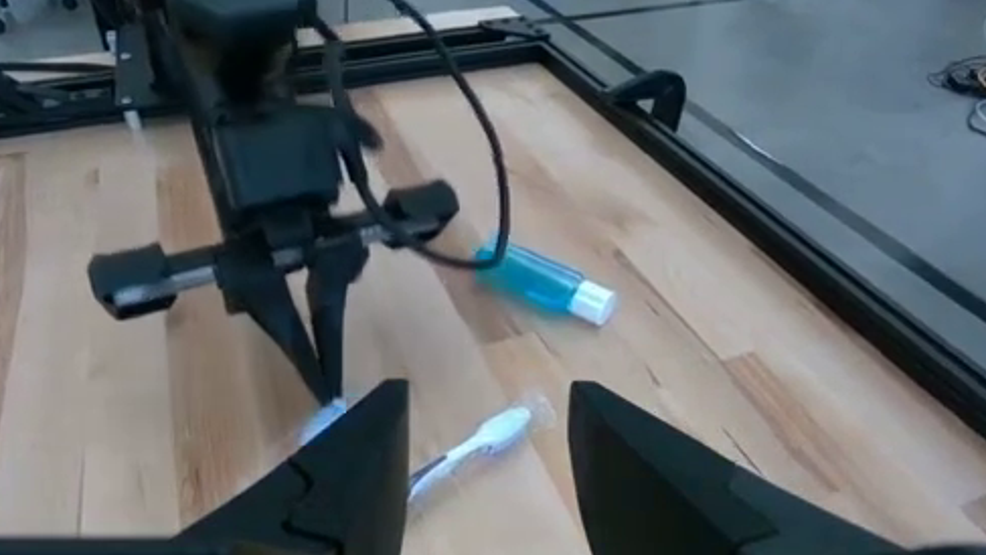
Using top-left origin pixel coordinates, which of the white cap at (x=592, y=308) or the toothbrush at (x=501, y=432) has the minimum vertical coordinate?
The white cap
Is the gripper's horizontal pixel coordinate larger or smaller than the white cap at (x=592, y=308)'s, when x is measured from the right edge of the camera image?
Larger
